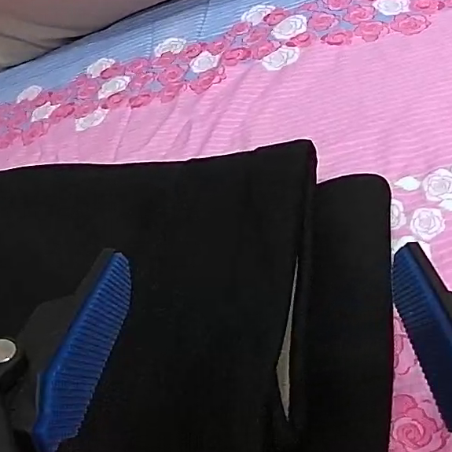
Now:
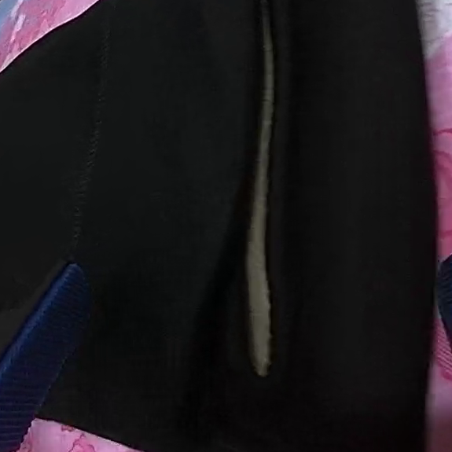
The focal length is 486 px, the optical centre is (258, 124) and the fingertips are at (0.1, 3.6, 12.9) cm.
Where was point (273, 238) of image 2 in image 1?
[296, 368]
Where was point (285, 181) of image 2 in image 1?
[305, 337]
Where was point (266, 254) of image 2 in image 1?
[290, 374]
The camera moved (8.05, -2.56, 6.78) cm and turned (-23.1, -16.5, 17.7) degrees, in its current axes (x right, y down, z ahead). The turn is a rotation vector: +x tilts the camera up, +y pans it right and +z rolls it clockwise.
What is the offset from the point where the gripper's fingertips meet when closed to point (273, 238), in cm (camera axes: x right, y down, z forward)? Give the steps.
Match in image 1: (296, 368)
Lens distortion: noticeable, but triangulation still works here
With the camera's turn undone = (296, 368) rotated by (23.1, 16.5, -17.7) degrees = (475, 123)
Disparity in x = 475 - 273 = 202 px
Pixels from centre = 475 - 258 = 217 px
Depth = (focal length · move right - pixels from centre · move ahead) / disparity = (486 · 8.05 - 217 · 6.78) / 202 = (3912.3 - 1471.26) / 202 = 2441.04 / 202 = 12.1 cm
Right of the camera = (x - centre x) · depth / focal length = (273 - 258) · 12.1 / 486 = 0.4 cm
Down from the camera = (y - centre y) · depth / focal length = (238 - 124) · 12.1 / 486 = 2.8 cm
From the fingertips = (right, down, depth) - fingertips = (0.4, 2.8, 12.1) - (0.1, 3.6, 12.9) = (0.3, -0.8, -0.8) cm
If I closed now, would that point be between the fingertips? yes
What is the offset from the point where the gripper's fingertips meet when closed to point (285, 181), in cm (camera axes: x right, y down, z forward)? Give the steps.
Match in image 1: (305, 337)
Lens distortion: noticeable, but triangulation still works here
With the camera's turn undone = (305, 337) rotated by (23.1, 16.5, -17.7) degrees = (479, 93)
Disparity in x = 479 - 285 = 194 px
Pixels from centre = 479 - 258 = 221 px
Depth = (focal length · move right - pixels from centre · move ahead) / disparity = (486 · 8.05 - 221 · 6.78) / 194 = (3912.3 - 1498.38) / 194 = 2413.92 / 194 = 12.4 cm
Right of the camera = (x - centre x) · depth / focal length = (285 - 258) · 12.4 / 486 = 0.7 cm
Down from the camera = (y - centre y) · depth / focal length = (181 - 124) · 12.4 / 486 = 1.5 cm
From the fingertips = (right, down, depth) - fingertips = (0.7, 1.5, 12.4) - (0.1, 3.6, 12.9) = (0.6, -2.1, -0.5) cm
If I closed now, would that point be between the fingertips? no
